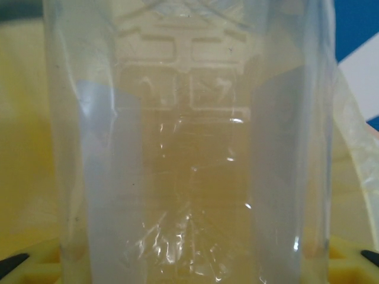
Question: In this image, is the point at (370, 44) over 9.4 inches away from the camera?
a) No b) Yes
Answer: b

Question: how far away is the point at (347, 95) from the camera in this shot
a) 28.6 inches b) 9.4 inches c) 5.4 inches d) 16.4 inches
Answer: d

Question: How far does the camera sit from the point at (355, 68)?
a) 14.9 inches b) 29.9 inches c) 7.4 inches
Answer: a

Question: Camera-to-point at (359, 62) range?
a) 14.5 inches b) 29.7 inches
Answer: a

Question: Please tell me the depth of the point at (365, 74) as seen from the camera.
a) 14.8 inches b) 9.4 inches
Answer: a

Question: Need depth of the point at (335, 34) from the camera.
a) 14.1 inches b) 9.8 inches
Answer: a

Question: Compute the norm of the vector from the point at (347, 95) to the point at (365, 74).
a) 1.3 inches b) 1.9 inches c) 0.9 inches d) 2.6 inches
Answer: b

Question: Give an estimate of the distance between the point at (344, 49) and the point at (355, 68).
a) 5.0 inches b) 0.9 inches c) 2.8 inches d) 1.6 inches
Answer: d

